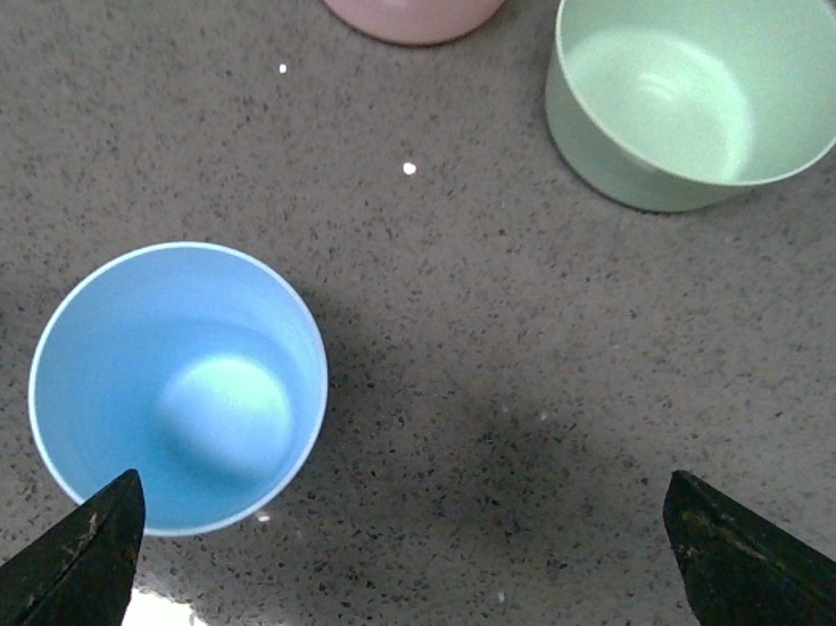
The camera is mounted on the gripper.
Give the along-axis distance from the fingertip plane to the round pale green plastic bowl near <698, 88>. 23.2 centimeters
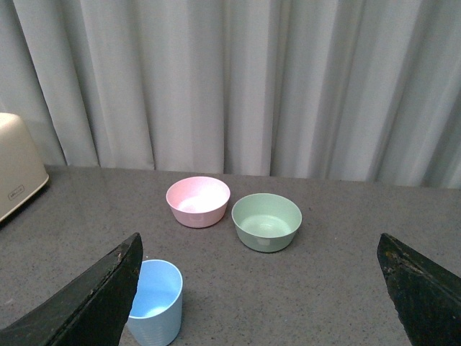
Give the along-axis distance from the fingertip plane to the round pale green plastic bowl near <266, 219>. 34.9 centimeters
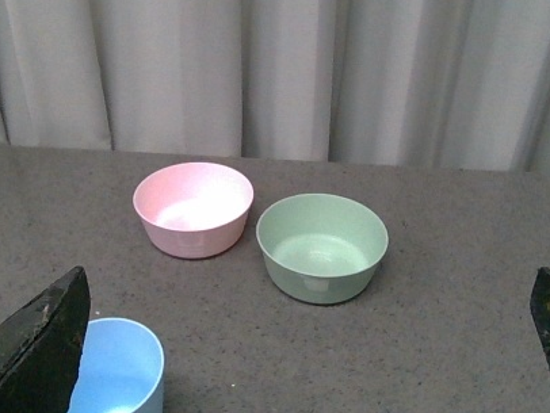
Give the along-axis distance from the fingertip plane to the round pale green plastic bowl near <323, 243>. 34.9 centimeters
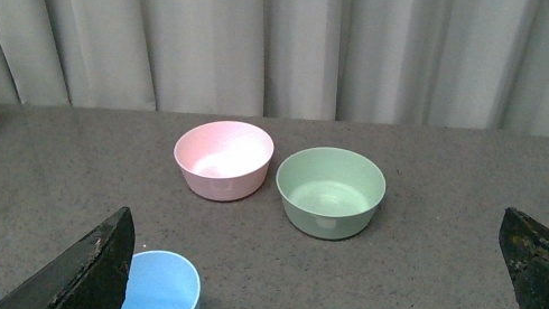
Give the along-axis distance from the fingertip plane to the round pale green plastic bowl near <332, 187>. 34.8 centimeters
